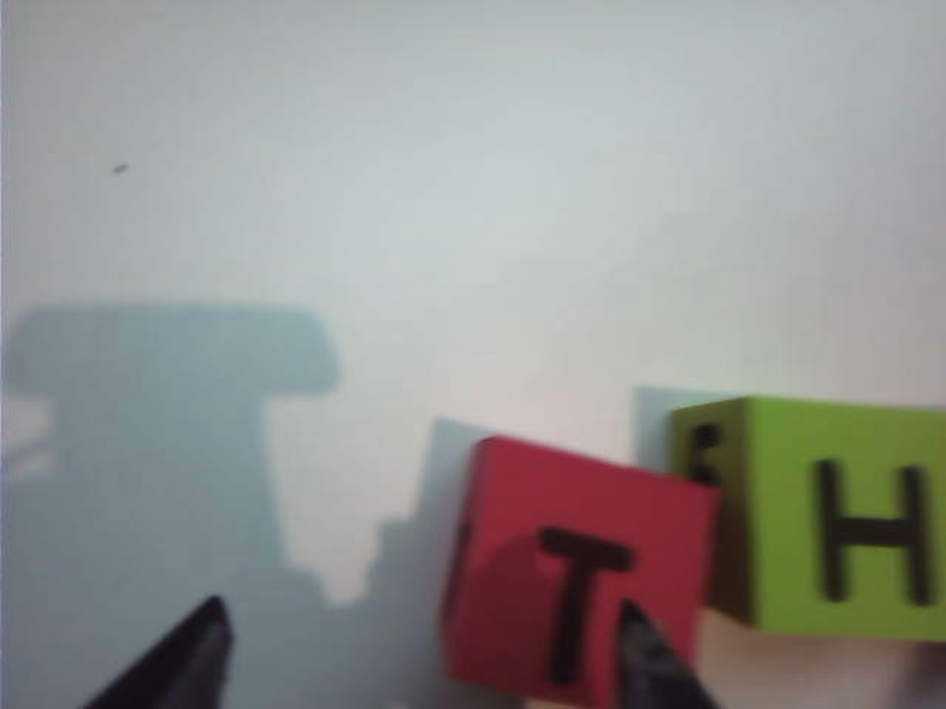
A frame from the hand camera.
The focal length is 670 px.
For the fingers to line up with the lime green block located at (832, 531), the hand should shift 8.4 centimeters to the right.
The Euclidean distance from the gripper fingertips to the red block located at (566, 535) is 5.3 centimeters.
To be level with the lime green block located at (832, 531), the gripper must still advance 4.5 centimeters.
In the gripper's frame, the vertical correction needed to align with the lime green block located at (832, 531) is 2.4 centimeters down.
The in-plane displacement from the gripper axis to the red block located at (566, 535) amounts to 2.6 centimeters to the right and 2.2 centimeters down.
